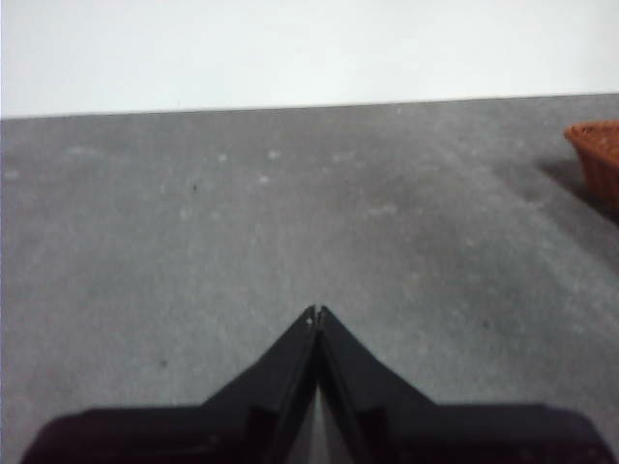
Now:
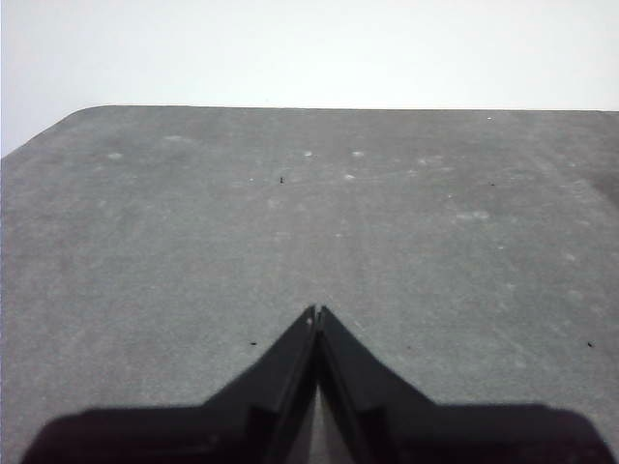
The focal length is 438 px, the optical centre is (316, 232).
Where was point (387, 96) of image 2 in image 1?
[301, 94]
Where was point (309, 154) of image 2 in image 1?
[223, 158]
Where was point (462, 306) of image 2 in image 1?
[372, 301]
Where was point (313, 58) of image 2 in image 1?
[222, 59]
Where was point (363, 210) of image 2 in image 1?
[278, 213]
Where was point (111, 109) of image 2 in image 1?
[7, 123]
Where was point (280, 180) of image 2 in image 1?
[194, 188]
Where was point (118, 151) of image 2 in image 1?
[16, 168]
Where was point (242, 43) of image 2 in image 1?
[145, 46]
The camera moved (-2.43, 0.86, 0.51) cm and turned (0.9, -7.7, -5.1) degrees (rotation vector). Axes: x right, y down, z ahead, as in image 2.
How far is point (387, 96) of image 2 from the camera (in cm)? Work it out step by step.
Same point in image 1: (301, 94)
Lens distortion: small
Corrected for the turn = (301, 94) rotated by (-0.9, 7.7, 5.1) degrees = (372, 103)
Parallax in x = 372 - 387 = -15 px
Pixels from centre = 372 - 316 = 56 px
Depth = (focal length · move right - pixels from centre · move ahead) / parallax = (438 · (-2.43) - 56 · 0.51) / (-15) = (-1064.34 - 28.56) / (-15) = -1092.9 / (-15) = 72.9 cm
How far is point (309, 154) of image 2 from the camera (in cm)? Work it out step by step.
Same point in image 1: (223, 158)
Lens distortion: small
Corrected for the turn = (223, 158) rotated by (-0.9, 7.7, 5.1) degrees = (290, 161)
Parallax in x = 290 - 309 = -19 px
Pixels from centre = 290 - 316 = -26 px
Depth = (focal length · move right - pixels from centre · move ahead) / parallax = (438 · (-2.43) - (-26) · 0.51) / (-19) = (-1064.34 - (-13.26)) / (-19) = -1051.08 / (-19) = 55.3 cm
